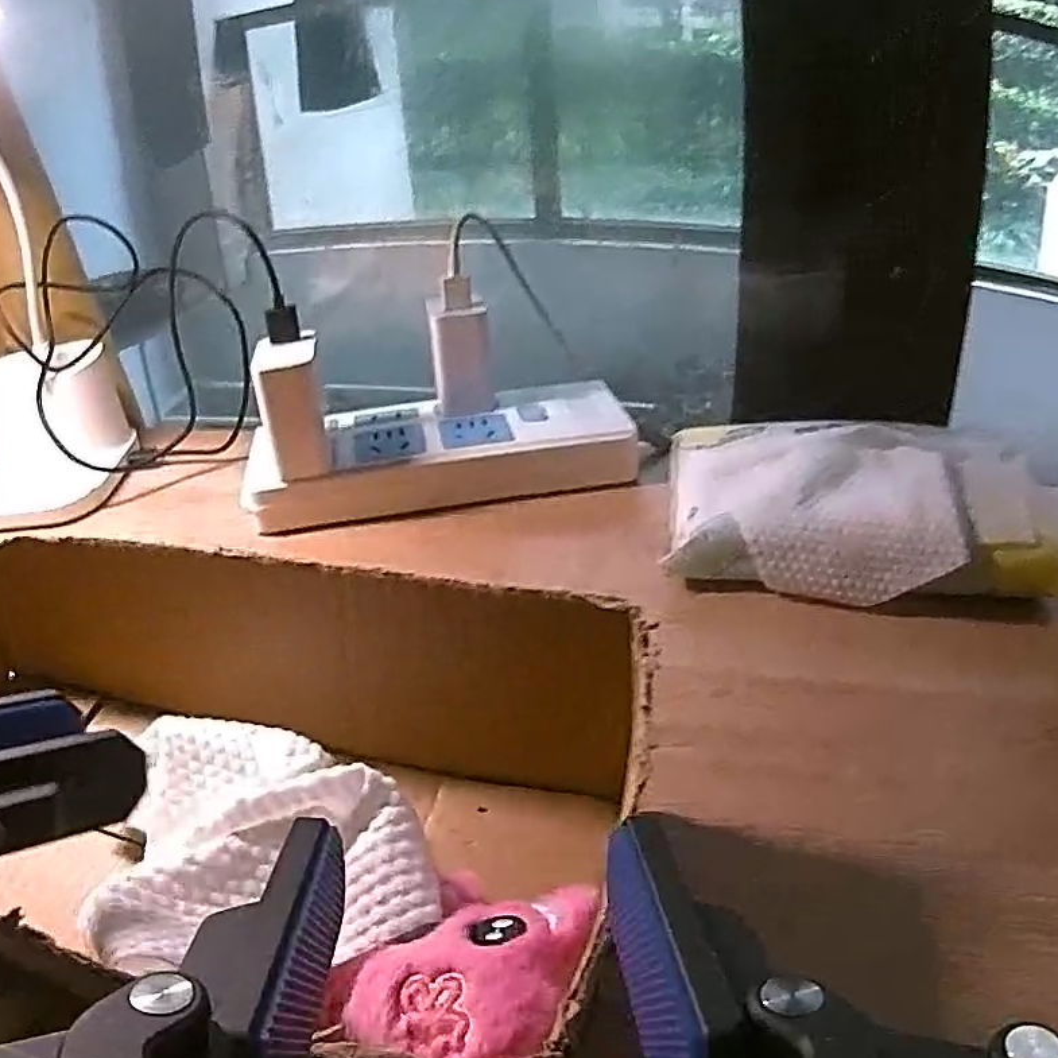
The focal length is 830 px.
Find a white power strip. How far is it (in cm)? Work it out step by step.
Location: (400, 458)
Endpoints: (243, 482), (635, 426)
Apparent size = √((635 − 243)² + (482 − 426)²) = 396 px
Real size ≈ 19.0 cm
Distance from the camera = focal length × real size ÷ apparent size = 830 × 19.0 ÷ 396 = 39.8 cm
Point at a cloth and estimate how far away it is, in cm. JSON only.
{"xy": [220, 806], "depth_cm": 19.5}
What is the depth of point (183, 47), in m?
0.435
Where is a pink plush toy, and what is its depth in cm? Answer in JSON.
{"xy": [468, 1000], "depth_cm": 14.5}
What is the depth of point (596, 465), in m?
0.389
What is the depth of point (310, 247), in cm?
51.8
